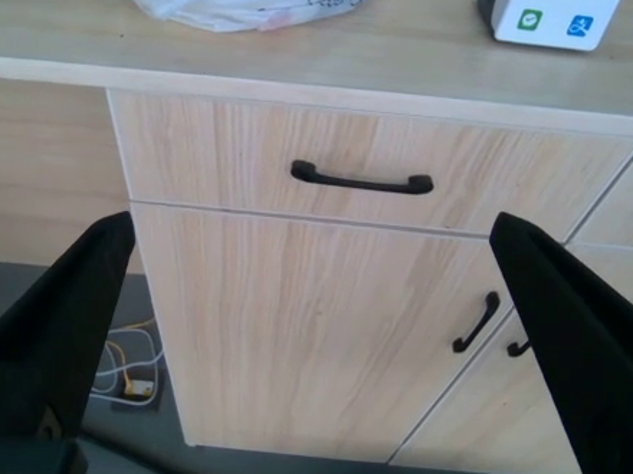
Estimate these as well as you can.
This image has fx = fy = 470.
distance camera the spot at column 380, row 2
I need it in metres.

0.491 metres.

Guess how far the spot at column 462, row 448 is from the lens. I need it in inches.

37.6 inches.

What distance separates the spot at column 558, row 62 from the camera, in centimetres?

44.1 centimetres.

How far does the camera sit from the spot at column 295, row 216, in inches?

18.4 inches.

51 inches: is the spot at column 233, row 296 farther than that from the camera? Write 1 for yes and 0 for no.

0

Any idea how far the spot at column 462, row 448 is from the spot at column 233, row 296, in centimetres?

64.8 centimetres.

